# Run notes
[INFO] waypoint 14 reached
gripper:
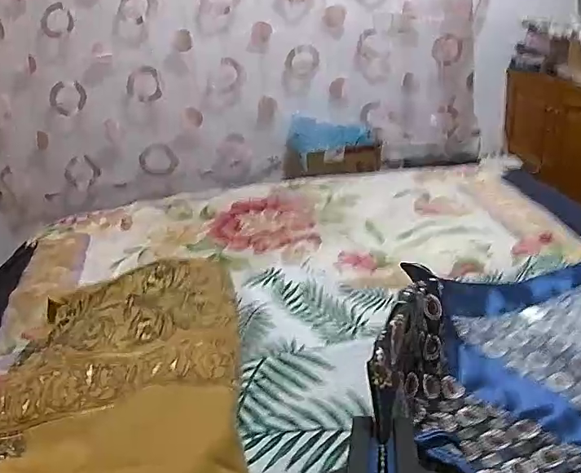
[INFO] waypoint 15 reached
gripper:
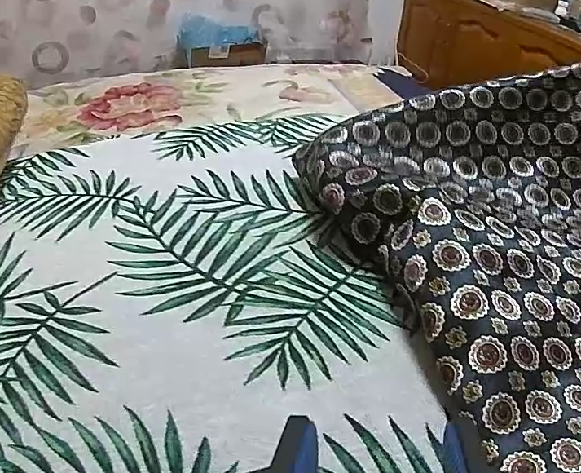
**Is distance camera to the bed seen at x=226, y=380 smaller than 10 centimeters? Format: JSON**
{"estimate": false}

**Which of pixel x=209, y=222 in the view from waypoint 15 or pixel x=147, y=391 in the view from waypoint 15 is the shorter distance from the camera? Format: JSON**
{"estimate": "pixel x=147, y=391 in the view from waypoint 15"}

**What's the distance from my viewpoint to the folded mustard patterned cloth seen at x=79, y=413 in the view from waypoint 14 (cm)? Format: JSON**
{"estimate_cm": 22}

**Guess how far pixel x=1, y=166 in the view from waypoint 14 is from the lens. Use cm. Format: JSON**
{"estimate_cm": 187}

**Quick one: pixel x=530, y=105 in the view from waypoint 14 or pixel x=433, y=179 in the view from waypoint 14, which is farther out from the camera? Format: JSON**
{"estimate": "pixel x=530, y=105 in the view from waypoint 14"}

